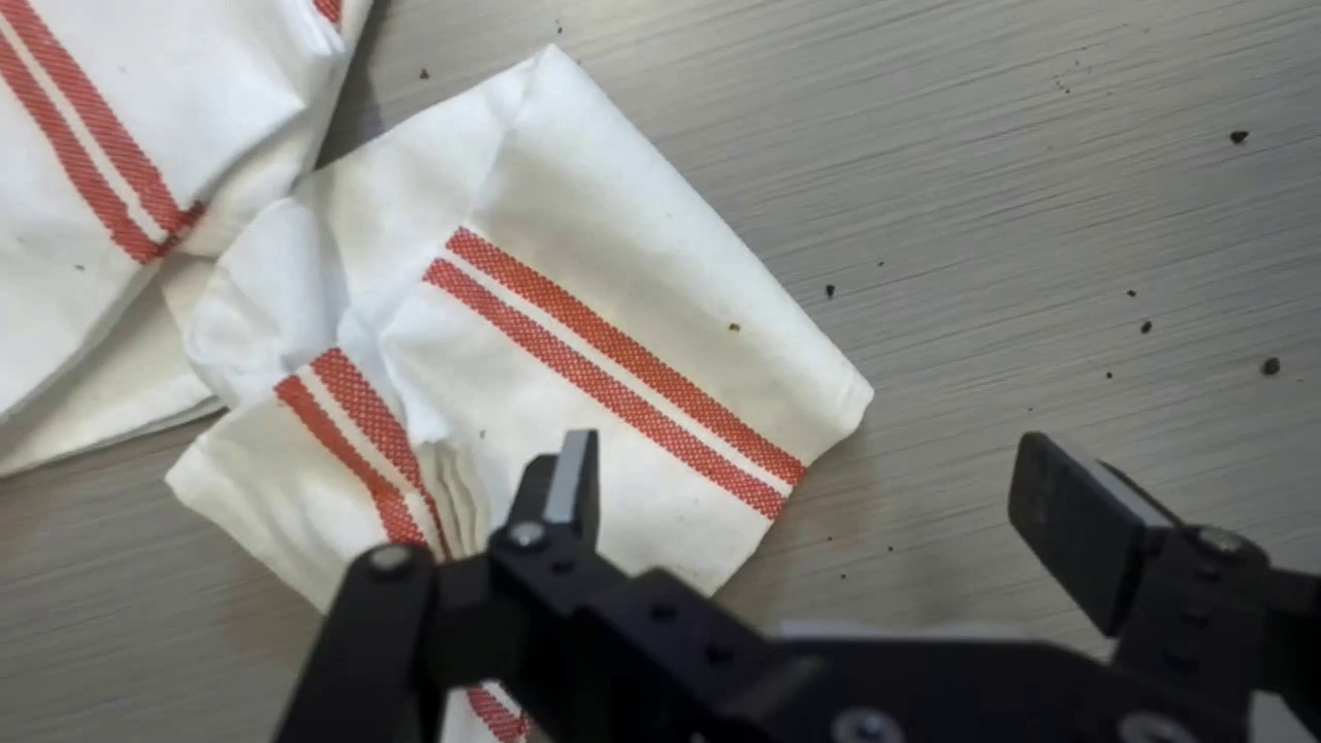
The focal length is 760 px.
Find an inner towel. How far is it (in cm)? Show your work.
Pixel: (640, 259)
Endpoints: (289, 586), (704, 201)
Span in pixels = sqrt((704 - 289)**2 + (586 - 201)**2) = 566 px
Physical span ~ 17.7 cm
Distance = focal length * physical span / span in pixels = 760 * 17.7 / 566 = 23.8 cm
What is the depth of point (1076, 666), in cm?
9.3
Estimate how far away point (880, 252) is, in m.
0.251
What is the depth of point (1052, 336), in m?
0.254
